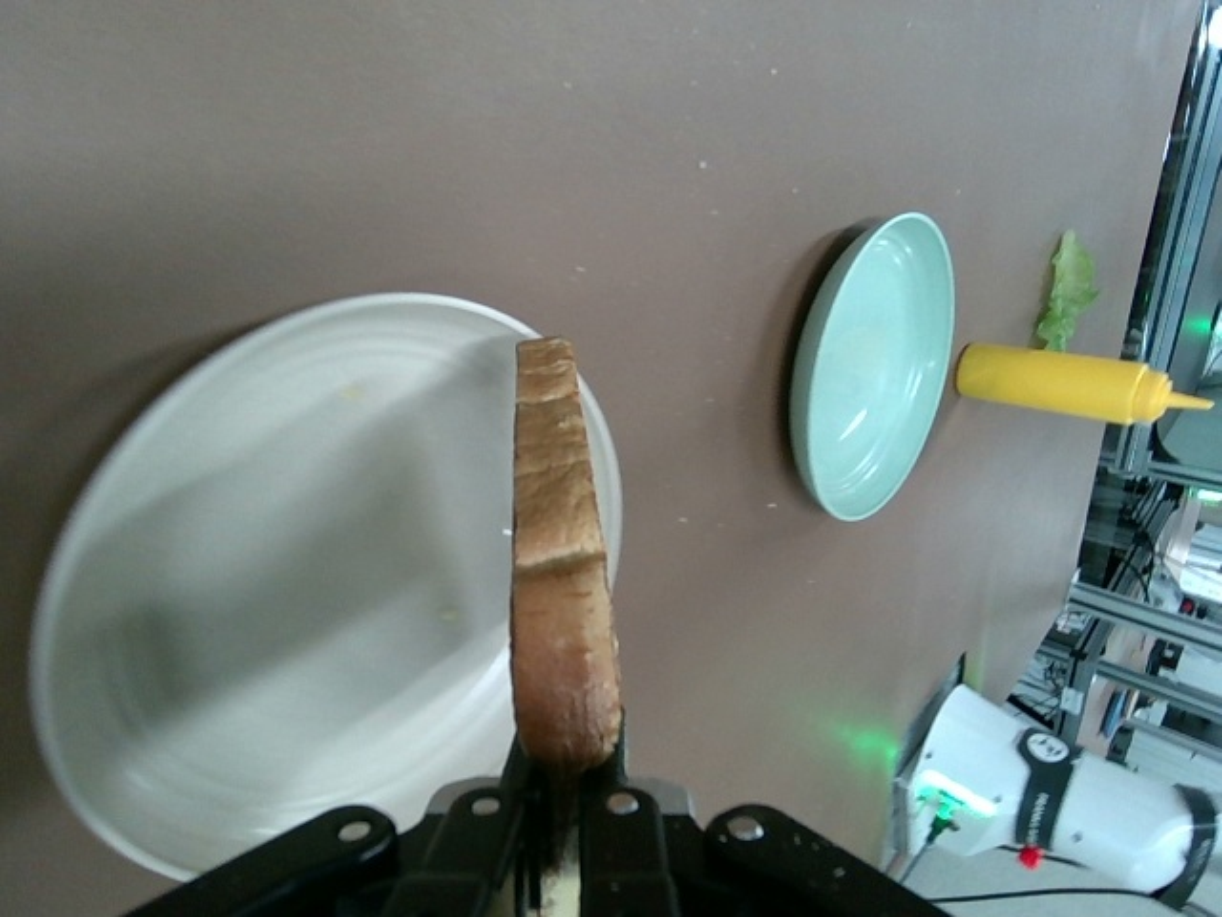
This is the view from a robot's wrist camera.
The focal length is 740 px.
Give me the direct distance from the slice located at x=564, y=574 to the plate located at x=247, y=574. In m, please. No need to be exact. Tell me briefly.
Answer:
Around 0.14 m.
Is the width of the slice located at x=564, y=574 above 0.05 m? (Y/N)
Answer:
N
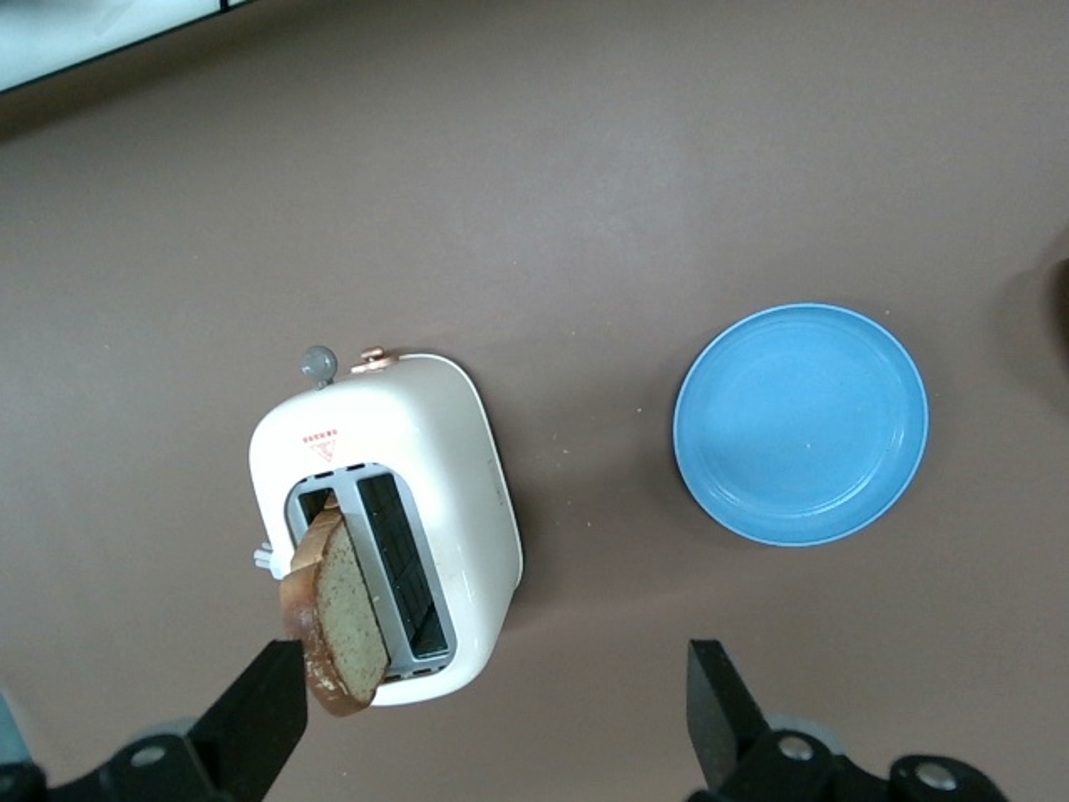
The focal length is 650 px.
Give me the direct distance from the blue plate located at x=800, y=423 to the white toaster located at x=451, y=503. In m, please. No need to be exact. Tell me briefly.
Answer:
Around 0.30 m.
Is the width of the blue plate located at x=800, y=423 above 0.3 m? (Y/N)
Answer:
N
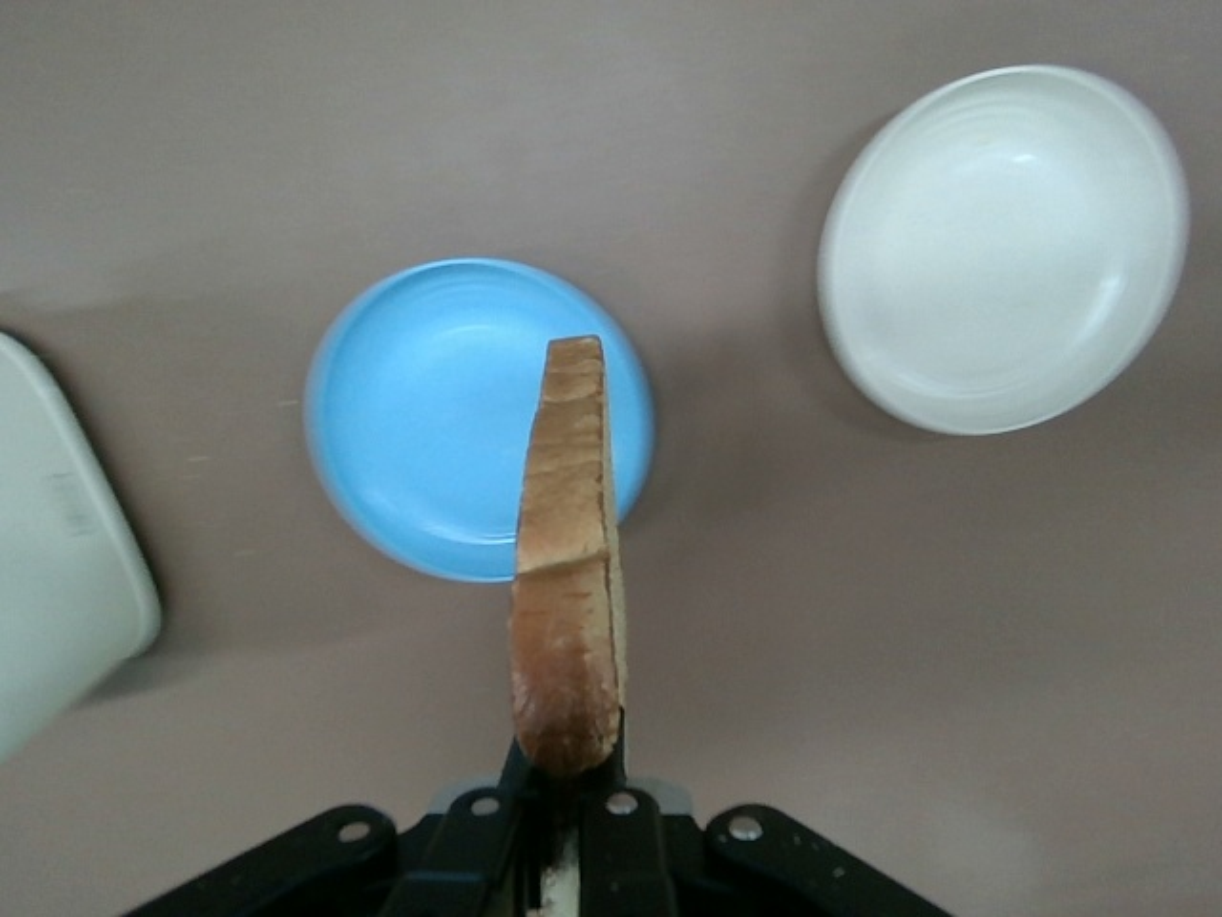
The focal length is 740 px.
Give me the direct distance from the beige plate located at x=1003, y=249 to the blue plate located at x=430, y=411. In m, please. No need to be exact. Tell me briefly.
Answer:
Around 0.36 m.
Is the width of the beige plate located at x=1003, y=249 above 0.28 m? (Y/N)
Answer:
N
